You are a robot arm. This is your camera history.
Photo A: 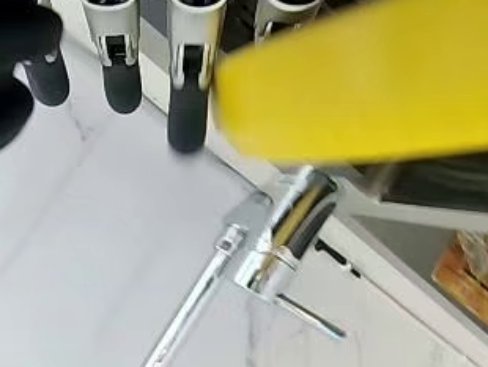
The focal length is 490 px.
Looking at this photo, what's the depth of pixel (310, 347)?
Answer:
574 millimeters
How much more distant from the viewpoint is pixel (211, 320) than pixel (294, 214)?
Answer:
138 millimeters
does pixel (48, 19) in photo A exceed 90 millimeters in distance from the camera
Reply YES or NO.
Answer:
NO
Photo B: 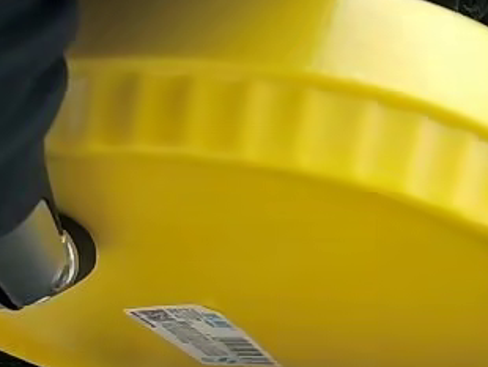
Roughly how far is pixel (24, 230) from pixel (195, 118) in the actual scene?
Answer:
34 millimeters
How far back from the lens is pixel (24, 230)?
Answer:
77 millimeters
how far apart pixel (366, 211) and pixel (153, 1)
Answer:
58 millimeters
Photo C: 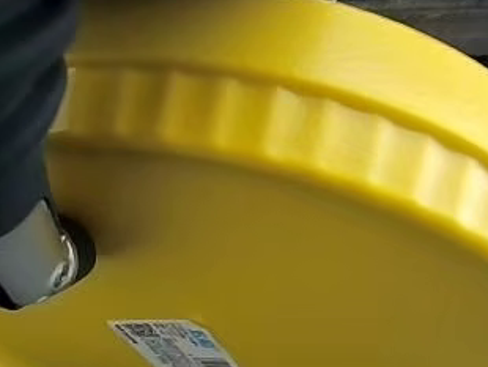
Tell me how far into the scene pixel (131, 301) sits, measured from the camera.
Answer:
149 millimeters
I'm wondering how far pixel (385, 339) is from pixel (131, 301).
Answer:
73 millimeters
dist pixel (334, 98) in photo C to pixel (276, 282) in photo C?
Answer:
56 millimeters
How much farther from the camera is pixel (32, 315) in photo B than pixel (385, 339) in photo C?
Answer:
35 millimeters
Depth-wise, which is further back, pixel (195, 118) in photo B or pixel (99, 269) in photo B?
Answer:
pixel (99, 269) in photo B
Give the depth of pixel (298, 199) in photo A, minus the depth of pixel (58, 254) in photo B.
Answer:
272 millimeters
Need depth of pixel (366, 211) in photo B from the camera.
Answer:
105 millimeters
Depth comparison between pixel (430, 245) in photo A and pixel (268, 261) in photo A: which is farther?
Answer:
pixel (430, 245) in photo A
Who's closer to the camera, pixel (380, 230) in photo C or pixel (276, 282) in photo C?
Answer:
pixel (380, 230) in photo C
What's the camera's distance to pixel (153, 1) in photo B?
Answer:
79 millimeters
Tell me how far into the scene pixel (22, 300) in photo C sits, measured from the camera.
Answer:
91 millimeters
